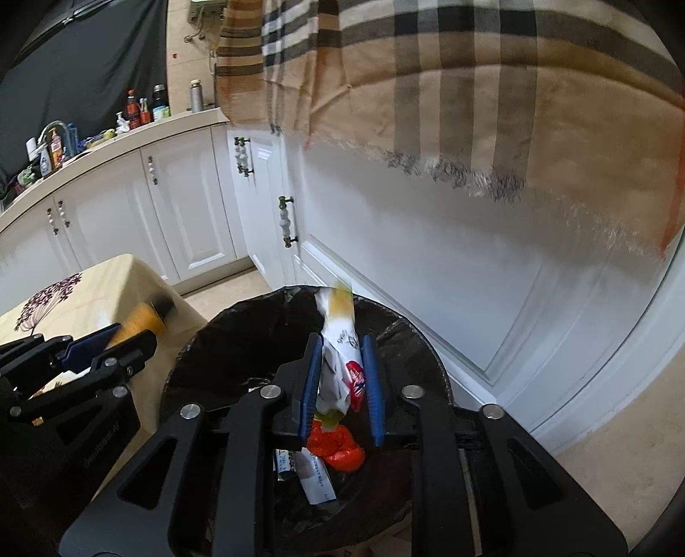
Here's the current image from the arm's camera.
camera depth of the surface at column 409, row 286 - 32 centimetres.
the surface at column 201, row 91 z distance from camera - 99 centimetres.
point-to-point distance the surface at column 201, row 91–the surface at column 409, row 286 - 145 centimetres.
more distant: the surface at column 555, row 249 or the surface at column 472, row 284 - The surface at column 472, row 284.
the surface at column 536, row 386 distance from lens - 19 centimetres.
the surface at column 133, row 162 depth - 68 centimetres.
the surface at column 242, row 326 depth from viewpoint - 30 centimetres.
